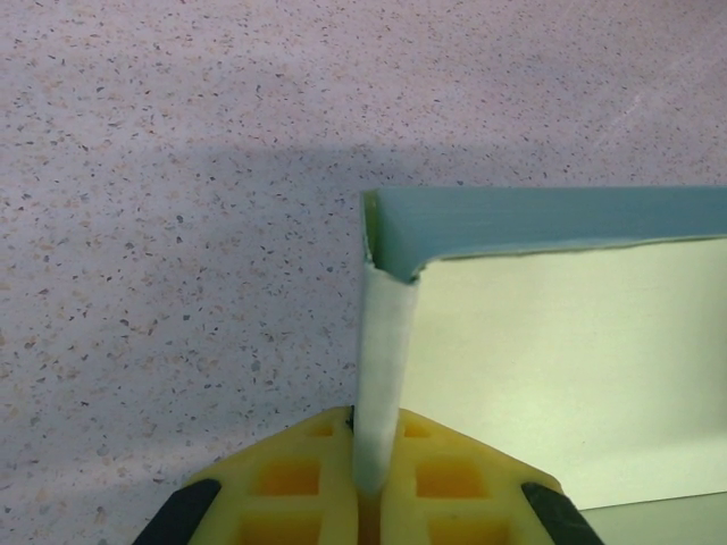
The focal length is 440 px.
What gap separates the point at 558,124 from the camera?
34.0 centimetres

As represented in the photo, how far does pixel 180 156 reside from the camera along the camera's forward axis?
23.7 cm

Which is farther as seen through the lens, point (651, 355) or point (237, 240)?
point (237, 240)

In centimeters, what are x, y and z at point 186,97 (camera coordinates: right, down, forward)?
(-10.2, -10.1, 25.4)

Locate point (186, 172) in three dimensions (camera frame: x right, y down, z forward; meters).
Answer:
(-0.094, -0.053, 0.234)

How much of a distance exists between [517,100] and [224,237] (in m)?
0.25

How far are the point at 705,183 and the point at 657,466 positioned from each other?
0.34 meters

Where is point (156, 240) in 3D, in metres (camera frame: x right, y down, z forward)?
(-0.101, -0.015, 0.214)

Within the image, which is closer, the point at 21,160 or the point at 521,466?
the point at 521,466

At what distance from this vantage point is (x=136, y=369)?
18.9 cm

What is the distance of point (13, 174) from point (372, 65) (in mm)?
223

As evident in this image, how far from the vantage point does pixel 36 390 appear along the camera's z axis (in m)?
0.17

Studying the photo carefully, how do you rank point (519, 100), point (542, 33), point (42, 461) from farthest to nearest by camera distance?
point (542, 33), point (519, 100), point (42, 461)

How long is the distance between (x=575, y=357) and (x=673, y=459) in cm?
5.4

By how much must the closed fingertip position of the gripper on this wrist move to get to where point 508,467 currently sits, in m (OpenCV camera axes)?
(0.020, -0.005, -0.027)

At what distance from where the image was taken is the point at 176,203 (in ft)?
0.74

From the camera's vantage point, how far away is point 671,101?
0.40 meters

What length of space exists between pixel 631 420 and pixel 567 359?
0.102ft

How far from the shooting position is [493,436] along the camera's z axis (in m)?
0.12

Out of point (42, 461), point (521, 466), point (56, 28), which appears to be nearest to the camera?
point (521, 466)

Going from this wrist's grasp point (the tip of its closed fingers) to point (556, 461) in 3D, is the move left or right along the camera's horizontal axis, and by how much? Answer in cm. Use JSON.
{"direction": "right", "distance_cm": 5.2}

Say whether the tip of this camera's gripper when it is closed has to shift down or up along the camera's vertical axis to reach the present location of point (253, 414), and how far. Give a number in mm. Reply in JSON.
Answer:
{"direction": "down", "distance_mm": 29}

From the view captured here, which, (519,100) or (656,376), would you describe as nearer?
(656,376)

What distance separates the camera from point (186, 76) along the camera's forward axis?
0.853 ft

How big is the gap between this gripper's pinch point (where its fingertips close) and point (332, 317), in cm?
13.2

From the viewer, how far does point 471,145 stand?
0.994 ft

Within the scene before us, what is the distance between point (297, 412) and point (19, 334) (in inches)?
4.73
